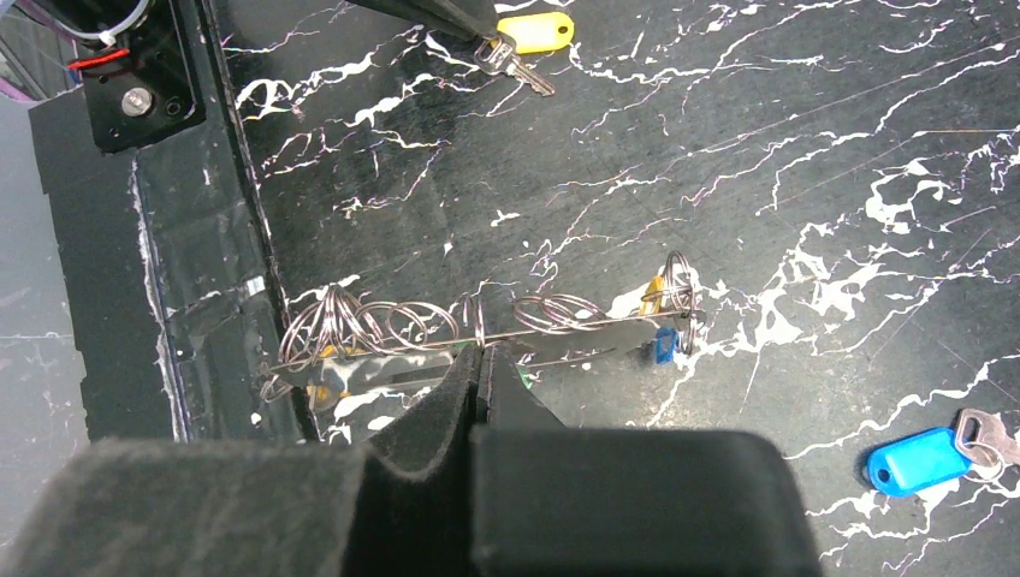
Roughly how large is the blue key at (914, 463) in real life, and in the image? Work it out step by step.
Physical size: about 4.1 cm
Edge pixels: (871, 480), (956, 448)
Apparent size = sqrt((956 - 871)^2 + (480 - 448)^2) = 91 px
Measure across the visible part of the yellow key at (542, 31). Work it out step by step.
Physical size: about 3.6 cm
Edge pixels: (510, 36), (572, 28)
Apparent size = sqrt((572 - 510)^2 + (36 - 28)^2) = 63 px
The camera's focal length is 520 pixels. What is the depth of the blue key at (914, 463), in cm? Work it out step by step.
Distance = focal length * physical size / apparent size = 520 * 4.1 / 91 = 23.4 cm
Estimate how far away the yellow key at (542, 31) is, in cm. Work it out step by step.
Distance = focal length * physical size / apparent size = 520 * 3.6 / 63 = 29.7 cm
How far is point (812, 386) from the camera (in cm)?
25.3
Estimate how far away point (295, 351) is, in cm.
28.6
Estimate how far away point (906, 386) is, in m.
0.248
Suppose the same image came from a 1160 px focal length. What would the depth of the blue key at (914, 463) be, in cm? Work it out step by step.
Distance = focal length * physical size / apparent size = 1160 * 4.1 / 91 = 52.3 cm
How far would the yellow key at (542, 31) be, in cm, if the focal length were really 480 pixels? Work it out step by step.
Distance = focal length * physical size / apparent size = 480 * 3.6 / 63 = 27.4 cm
